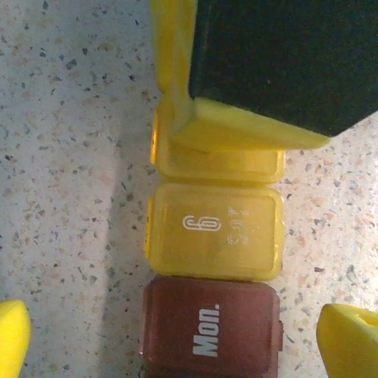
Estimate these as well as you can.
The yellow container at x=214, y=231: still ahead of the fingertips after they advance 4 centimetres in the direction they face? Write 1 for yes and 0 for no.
0

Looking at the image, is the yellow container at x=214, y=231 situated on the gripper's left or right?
Right

